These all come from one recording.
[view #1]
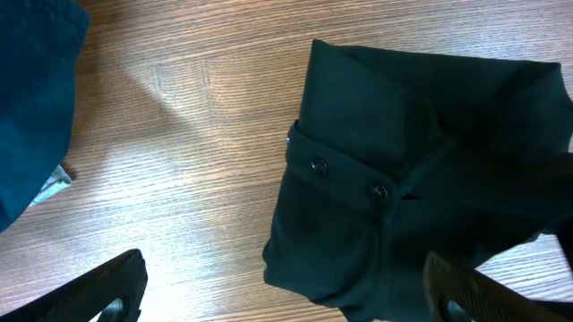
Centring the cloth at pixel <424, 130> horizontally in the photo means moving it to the left.
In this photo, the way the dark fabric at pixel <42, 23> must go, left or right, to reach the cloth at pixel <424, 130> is right.
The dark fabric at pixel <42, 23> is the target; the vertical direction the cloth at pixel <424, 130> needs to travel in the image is up.
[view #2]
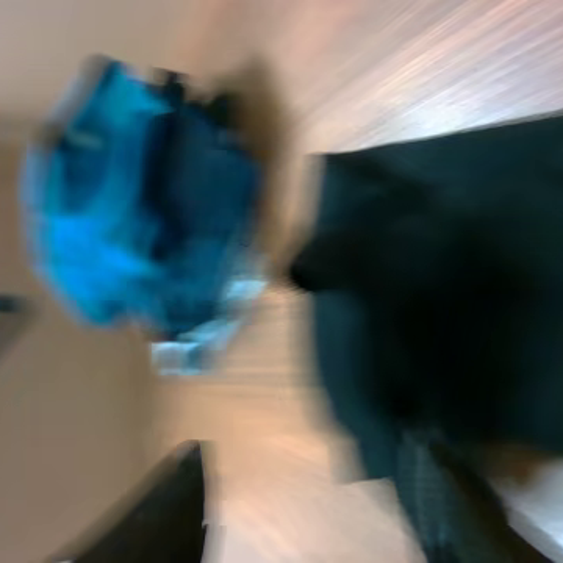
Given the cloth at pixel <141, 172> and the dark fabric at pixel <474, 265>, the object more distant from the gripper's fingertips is the cloth.
